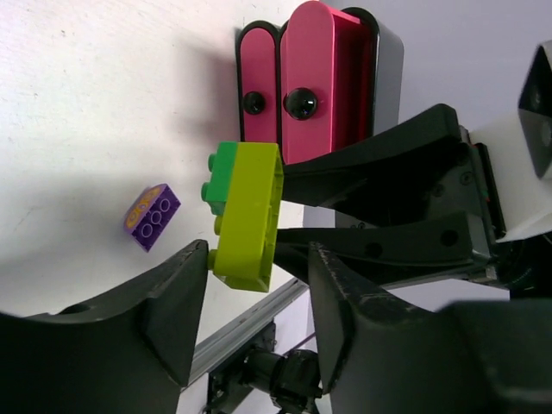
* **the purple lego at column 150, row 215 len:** 61 mm
